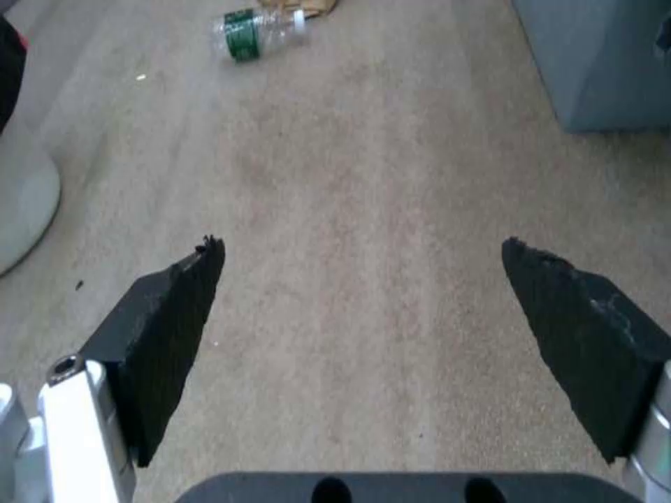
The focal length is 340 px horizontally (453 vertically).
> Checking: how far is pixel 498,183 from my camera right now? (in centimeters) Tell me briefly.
Pixel 498,183 appears at a camera distance of 44.6 cm.
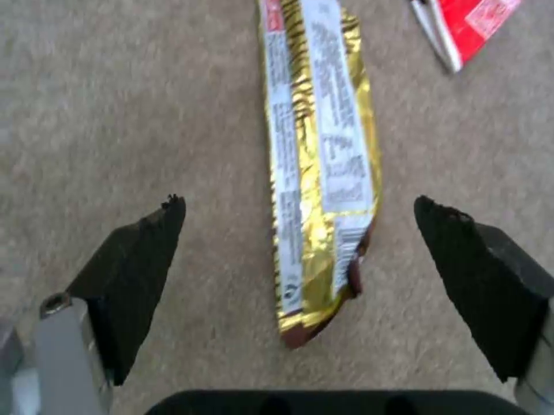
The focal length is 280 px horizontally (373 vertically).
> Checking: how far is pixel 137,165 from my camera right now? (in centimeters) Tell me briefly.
Pixel 137,165 appears at a camera distance of 15.5 cm.
